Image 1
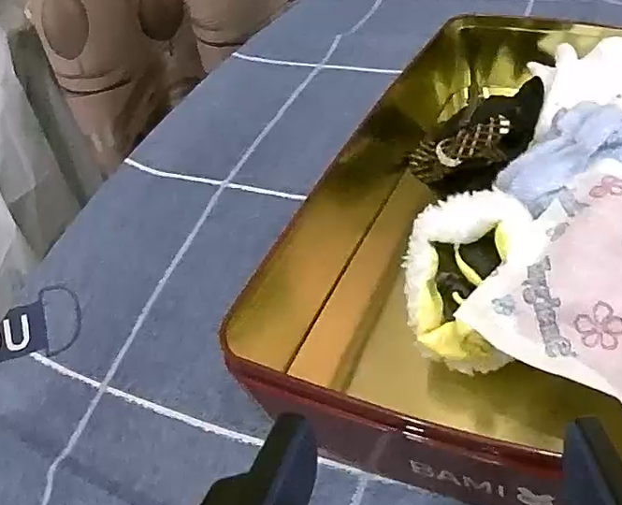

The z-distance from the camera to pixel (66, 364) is 25.2 centimeters.
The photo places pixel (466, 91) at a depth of 30.8 centimeters.
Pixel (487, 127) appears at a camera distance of 24.0 centimeters.
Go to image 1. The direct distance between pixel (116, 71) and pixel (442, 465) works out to 57.3 centimeters.
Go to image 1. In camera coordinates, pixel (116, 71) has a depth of 59.1 centimeters.
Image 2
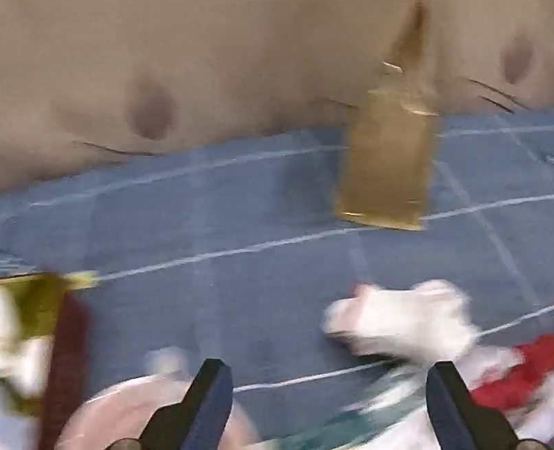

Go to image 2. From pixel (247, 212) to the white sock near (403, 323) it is 19.2 centimeters.
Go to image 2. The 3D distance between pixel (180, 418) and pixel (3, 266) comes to 37.9 centimeters.
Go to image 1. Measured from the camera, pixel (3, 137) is 59.9 centimeters away.
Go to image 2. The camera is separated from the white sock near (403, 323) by 23.4 centimeters.
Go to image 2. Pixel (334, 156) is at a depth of 43.6 centimeters.
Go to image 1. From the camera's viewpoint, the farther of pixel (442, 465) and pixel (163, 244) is pixel (163, 244).
